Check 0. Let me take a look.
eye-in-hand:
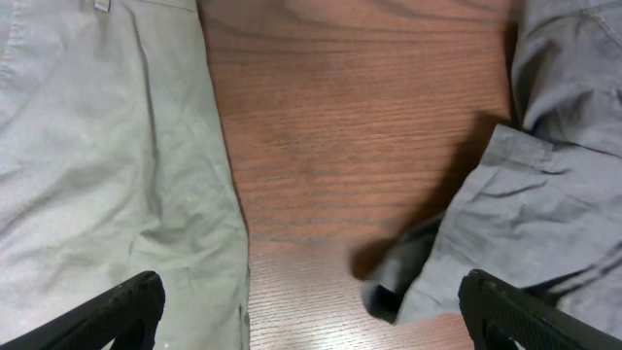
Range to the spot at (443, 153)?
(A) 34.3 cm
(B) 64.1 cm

A

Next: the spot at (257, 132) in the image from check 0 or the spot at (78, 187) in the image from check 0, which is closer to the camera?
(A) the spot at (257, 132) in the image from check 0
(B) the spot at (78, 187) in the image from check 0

B

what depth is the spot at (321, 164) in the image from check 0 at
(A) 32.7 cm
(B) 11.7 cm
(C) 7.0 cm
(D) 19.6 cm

A

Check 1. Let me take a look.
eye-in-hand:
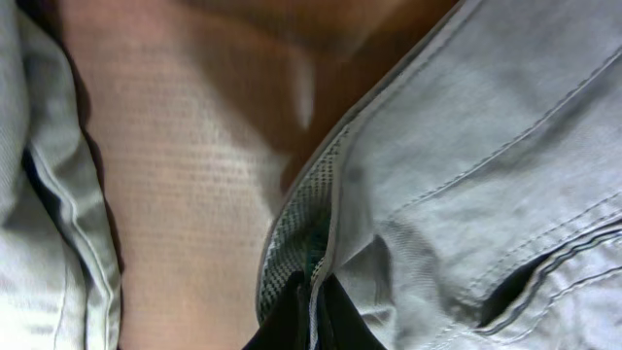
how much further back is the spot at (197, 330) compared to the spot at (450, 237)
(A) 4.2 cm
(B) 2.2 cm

A

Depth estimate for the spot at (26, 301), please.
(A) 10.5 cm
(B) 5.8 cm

A

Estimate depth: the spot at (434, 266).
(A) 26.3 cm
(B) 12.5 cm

B

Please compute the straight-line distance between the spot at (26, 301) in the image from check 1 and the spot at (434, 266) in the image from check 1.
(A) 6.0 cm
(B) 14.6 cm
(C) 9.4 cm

B

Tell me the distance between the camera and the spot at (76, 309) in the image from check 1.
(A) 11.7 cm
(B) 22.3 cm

A

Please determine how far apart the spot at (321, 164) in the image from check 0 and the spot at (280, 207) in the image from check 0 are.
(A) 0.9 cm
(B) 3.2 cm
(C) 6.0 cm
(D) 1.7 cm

C

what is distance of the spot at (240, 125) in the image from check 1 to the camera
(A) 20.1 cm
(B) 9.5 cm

B

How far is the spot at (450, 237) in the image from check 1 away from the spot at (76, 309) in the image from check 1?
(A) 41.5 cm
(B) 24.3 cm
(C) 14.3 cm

C

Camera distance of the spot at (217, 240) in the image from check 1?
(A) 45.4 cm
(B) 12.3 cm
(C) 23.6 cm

B

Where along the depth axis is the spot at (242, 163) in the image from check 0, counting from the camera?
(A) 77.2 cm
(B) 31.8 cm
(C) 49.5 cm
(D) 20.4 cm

B

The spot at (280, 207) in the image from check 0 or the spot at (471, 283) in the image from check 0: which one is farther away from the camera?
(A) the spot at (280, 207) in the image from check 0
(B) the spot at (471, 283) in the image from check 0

A

